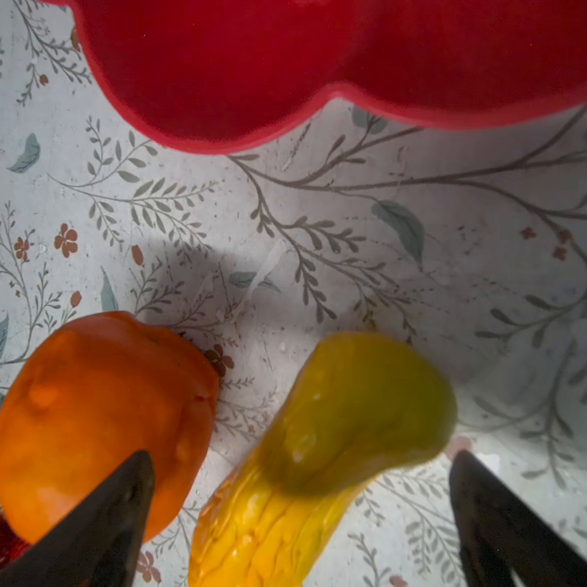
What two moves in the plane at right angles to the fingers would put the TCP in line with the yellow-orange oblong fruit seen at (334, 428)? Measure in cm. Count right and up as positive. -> [0.9, 1.2]
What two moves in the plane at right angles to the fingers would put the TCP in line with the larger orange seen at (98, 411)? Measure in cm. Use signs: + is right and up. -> [-6.0, 0.8]
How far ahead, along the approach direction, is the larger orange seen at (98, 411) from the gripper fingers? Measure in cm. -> 1.3
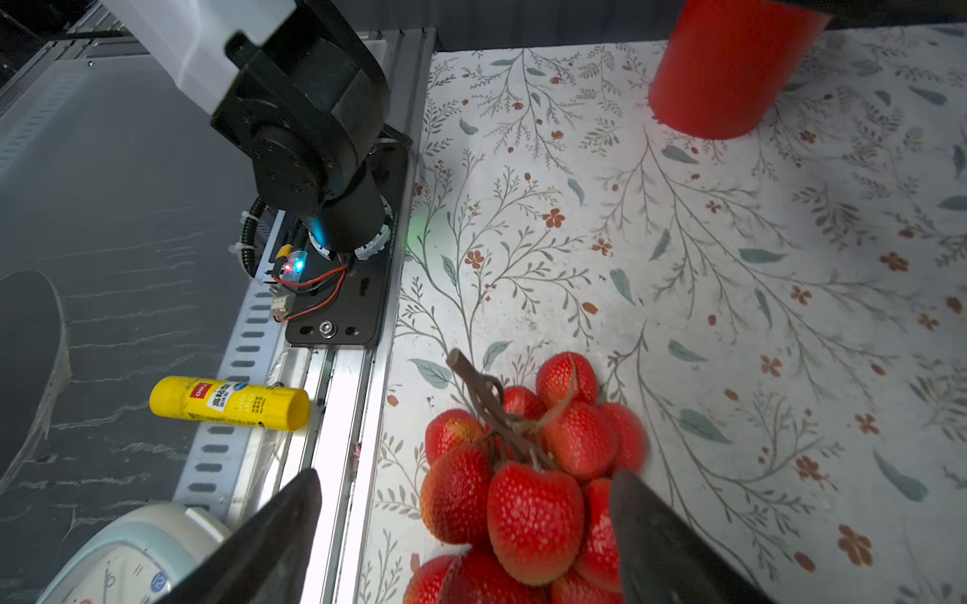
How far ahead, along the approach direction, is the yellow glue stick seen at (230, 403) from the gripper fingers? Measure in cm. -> 10.2
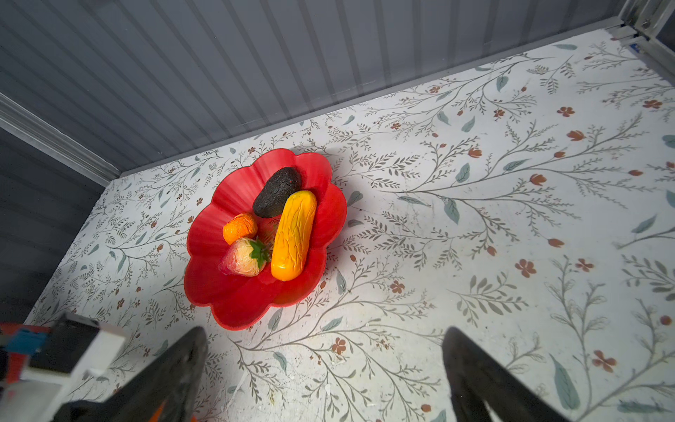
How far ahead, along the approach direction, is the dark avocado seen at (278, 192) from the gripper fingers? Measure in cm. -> 26.2
